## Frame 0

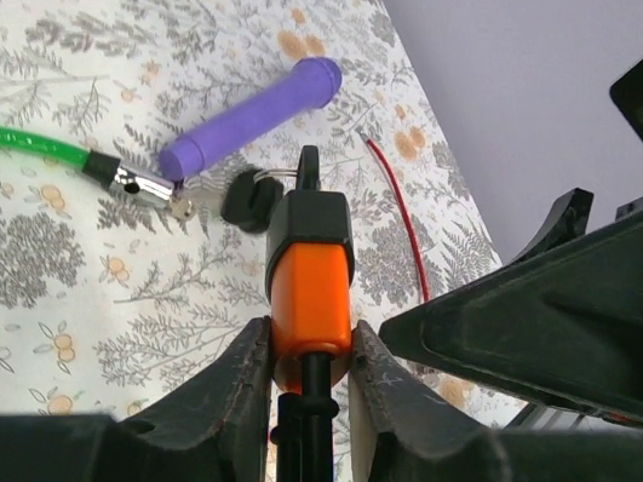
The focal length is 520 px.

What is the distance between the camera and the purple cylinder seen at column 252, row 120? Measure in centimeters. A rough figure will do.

44

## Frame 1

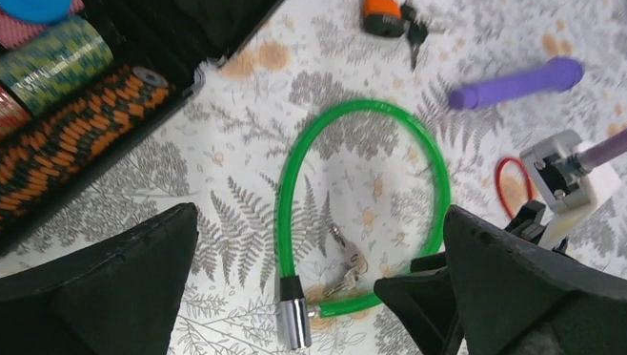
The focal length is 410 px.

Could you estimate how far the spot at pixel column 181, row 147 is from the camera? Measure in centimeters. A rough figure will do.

34

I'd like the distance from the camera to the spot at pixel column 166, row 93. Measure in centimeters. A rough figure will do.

31

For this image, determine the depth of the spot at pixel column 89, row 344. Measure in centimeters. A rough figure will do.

8

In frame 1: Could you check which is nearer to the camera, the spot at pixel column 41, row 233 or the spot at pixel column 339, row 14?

spot at pixel column 41, row 233

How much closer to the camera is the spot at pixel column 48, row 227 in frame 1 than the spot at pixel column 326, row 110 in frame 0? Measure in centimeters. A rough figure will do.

27

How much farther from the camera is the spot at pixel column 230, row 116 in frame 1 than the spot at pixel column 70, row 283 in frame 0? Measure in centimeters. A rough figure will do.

5

